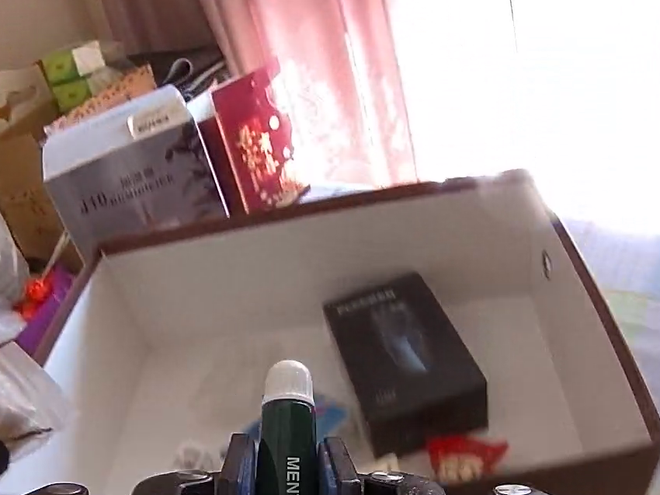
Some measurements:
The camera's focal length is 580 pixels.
Q: For a two-finger grasp, how wide is the black carton located at (404, 364) in cm? No need to be exact.
A: 8 cm
